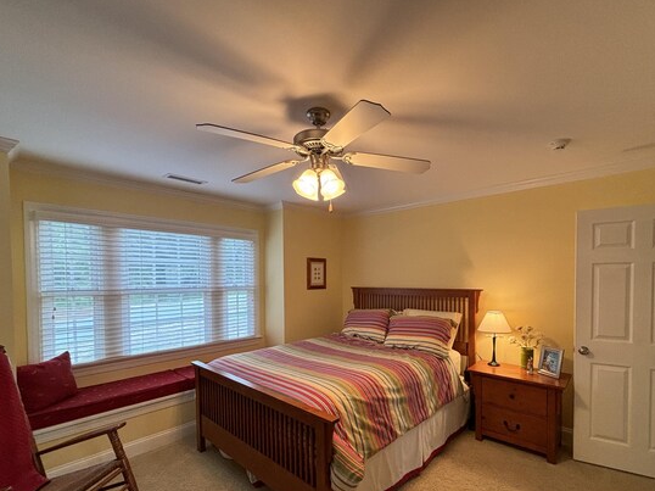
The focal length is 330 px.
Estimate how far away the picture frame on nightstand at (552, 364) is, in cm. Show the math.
Endpoints: (553, 347), (547, 376)
Real size ≈ 25.4 cm
Apparent size = √((553 - 547)² + (376 - 347)²) = 30 px
Distance from the camera = focal length · real size / apparent size = 330 · 25.4 / 30 = 279.4 cm
